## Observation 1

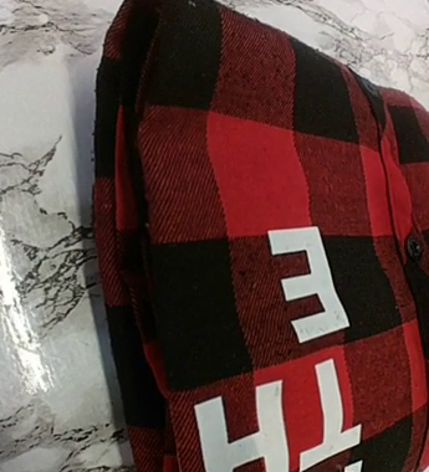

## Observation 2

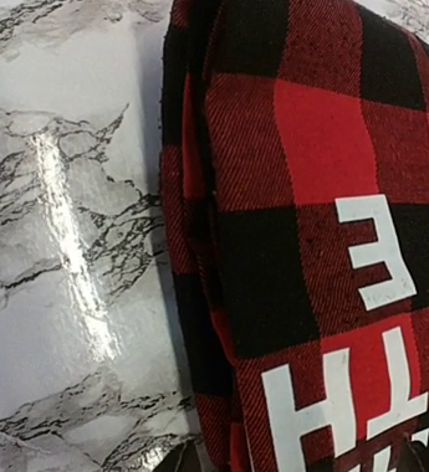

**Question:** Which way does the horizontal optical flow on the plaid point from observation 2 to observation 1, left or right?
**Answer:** left

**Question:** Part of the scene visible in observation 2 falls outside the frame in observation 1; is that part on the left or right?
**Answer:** left

